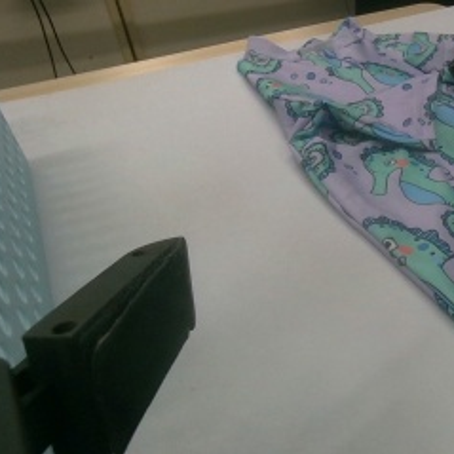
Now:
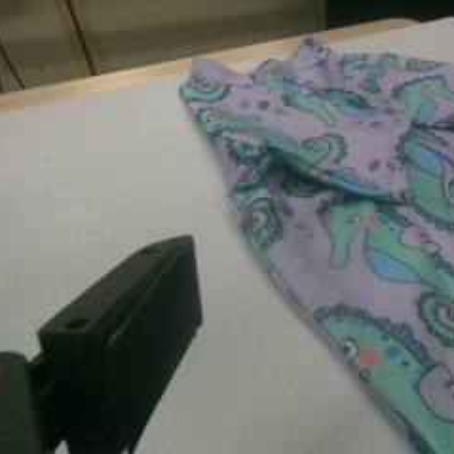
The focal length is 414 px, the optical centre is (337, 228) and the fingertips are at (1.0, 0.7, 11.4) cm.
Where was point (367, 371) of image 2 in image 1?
[404, 257]
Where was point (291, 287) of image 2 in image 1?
[343, 205]
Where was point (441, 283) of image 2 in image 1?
out of view
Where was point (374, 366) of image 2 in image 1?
[409, 255]
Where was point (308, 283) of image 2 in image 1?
[356, 203]
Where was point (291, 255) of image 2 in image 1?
[342, 184]
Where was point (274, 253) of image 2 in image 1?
[329, 182]
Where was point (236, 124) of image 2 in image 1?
[291, 89]
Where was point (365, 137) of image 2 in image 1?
[399, 101]
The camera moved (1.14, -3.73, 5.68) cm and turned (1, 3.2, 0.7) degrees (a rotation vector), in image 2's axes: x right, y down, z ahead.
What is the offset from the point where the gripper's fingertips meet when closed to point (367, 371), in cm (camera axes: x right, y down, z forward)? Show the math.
Match in image 1: (404, 257)
Lens distortion: small
Without the rotation = (404, 257) rotated by (-1, -3.2, -0.7) degrees = (381, 263)
Disparity in y = 263 − 371 = -108 px
Pixels from centre = 263 − 228 = 35 px
Depth = (focal length × move down − pixels from centre × move ahead) ÷ disparity = (414 × (-3.73) − 35 × 5.68) ÷ (-108) = (-1544.22 − 198.8) ÷ (-108) = -1743.02 ÷ (-108) = 16.1 cm
Right of the camera = (x − centre x) × depth ÷ focal length = (367 − 337) × 16.1 ÷ 414 = 1.2 cm
Down from the camera = (y − centre y) × depth ÷ focal length = (371 − 228) × 16.1 ÷ 414 = 5.6 cm
From the fingertips = (right, down, depth) − fingertips = (1.2, 5.6, 16.1) − (1.0, 0.7, 11.4) = (0.2, 4.9, 4.7) cm
Between the fingers? no
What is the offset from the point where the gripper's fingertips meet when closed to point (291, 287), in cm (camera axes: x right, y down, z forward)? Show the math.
Match in image 1: (343, 205)
Lens distortion: small
Without the rotation = (343, 205) rotated by (-1, -3.2, -0.7) degrees = (320, 212)
Disparity in y = 212 − 287 = -75 px
Pixels from centre = 212 − 228 = -16 px
Depth = (focal length × move down − pixels from centre × move ahead) ÷ disparity = (414 × (-3.73) − (-16) × 5.68) ÷ (-75) = (-1544.22 − (-90.88)) ÷ (-75) = -1453.34 ÷ (-75) = 19.4 cm
Right of the camera = (x − centre x) × depth ÷ focal length = (291 − 337) × 19.4 ÷ 414 = -2.2 cm
Down from the camera = (y − centre y) × depth ÷ focal length = (287 − 228) × 19.4 ÷ 414 = 2.8 cm
From the fingertips = (right, down, depth) − fingertips = (-2.2, 2.8, 19.4) − (1.0, 0.7, 11.4) = (-3.2, 2.1, 8.0) cm
Between the fingers? no
